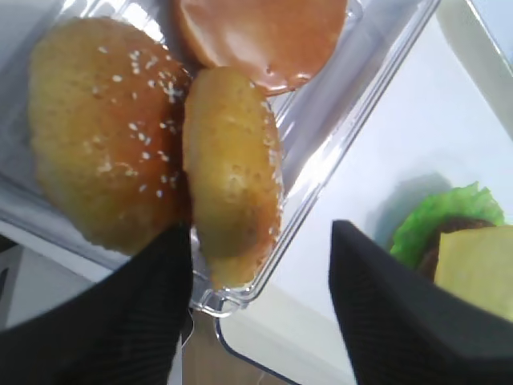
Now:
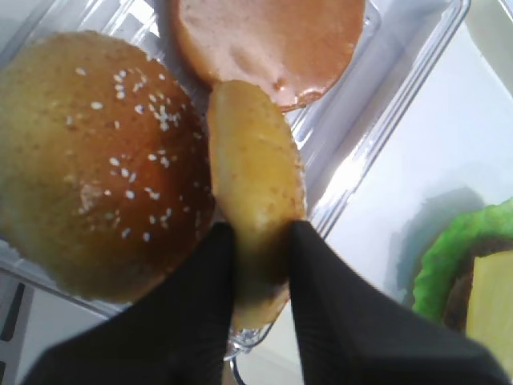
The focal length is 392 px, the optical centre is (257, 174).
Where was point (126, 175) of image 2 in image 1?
[142, 138]
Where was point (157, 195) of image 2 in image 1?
[167, 158]
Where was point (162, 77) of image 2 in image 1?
[168, 58]
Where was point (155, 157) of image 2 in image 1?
[165, 125]
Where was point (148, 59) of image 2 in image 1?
[156, 43]
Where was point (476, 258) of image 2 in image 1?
[442, 234]
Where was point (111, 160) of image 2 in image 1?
[130, 125]
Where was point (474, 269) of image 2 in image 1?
[440, 244]
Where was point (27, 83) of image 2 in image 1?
[58, 57]
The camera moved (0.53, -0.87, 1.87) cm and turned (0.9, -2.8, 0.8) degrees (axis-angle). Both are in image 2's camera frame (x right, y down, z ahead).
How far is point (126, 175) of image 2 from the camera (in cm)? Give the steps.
Same point in image 1: (142, 138)
Lens distortion: small
Corrected for the turn = (142, 138) rotated by (-0.9, 2.8, -0.8) degrees = (162, 146)
Parallax in x = 162 - 126 = 36 px
Pixels from centre = 162 - 257 = -95 px
Depth = (focal length * move right - pixels from centre * move ahead) / parallax = (392 * 0.53 - (-95) * 1.87) / 36 = (207.76 - (-177.65)) / 36 = 385.41 / 36 = 10.7 cm
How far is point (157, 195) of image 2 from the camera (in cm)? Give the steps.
Same point in image 1: (167, 158)
Lens distortion: small
Corrected for the turn = (167, 158) rotated by (-0.9, 2.8, -0.8) degrees = (187, 165)
Parallax in x = 187 - 157 = 30 px
Pixels from centre = 187 - 257 = -70 px
Depth = (focal length * move right - pixels from centre * move ahead) / parallax = (392 * 0.53 - (-70) * 1.87) / 30 = (207.76 - (-130.9)) / 30 = 338.66 / 30 = 11.3 cm
